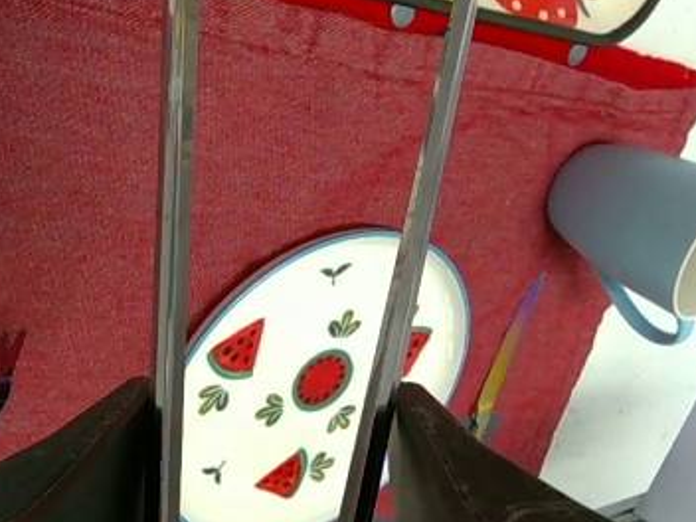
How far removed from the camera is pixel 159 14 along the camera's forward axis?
0.290 m

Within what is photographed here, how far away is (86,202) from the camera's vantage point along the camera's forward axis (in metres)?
0.310

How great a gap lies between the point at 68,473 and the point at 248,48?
251mm

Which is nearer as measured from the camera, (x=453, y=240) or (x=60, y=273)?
(x=60, y=273)

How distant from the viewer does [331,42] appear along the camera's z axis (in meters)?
0.338

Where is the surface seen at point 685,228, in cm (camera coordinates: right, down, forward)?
(17.9, -1.7, 42.6)

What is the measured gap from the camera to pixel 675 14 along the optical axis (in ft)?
1.660

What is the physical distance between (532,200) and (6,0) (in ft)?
1.077

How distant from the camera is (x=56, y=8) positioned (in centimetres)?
26.9

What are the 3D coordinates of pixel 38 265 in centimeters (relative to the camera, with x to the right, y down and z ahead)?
(-12.7, 0.2, 31.0)

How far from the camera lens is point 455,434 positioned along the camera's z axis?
0.111 m

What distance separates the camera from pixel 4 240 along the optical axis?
29.8 centimetres

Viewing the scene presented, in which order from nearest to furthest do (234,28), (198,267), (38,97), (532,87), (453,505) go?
(453,505) → (38,97) → (234,28) → (198,267) → (532,87)

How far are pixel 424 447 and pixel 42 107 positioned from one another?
0.755 feet

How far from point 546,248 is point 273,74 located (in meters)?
0.259

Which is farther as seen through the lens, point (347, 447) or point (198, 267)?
point (347, 447)

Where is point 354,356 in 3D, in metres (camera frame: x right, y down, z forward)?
(0.004, 0.056, 0.451)

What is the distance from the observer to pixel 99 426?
0.114 m

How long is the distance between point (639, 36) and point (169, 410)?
445 millimetres

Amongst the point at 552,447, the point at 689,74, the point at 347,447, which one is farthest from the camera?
the point at 552,447

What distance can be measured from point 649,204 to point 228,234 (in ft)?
0.792

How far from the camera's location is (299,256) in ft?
1.244

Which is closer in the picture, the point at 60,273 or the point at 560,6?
the point at 60,273
